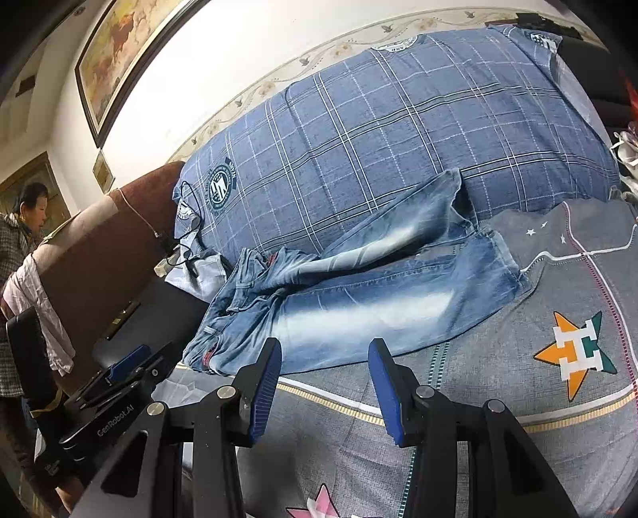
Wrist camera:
Q: Along the viewing direction, how far away is the spot at pixel [303, 291], in mm? A rough figure will do.
A: 470 millimetres
Q: Guess how far the spot at pixel [471, 147] is from the lens. Use mm. A rough figure will do.
A: 354 millimetres
Q: Find which of the spot at pixel [282, 74] and the spot at pixel [239, 340] lies farther from the camera.
A: the spot at pixel [282, 74]
Q: Estimate the camera's range to the spot at pixel [449, 187]. Use mm. A rough figure will do.
A: 391 millimetres
Q: Which is nearer to the camera, would you say: the spot at pixel [507, 177] or the spot at pixel [306, 203]?
A: the spot at pixel [507, 177]
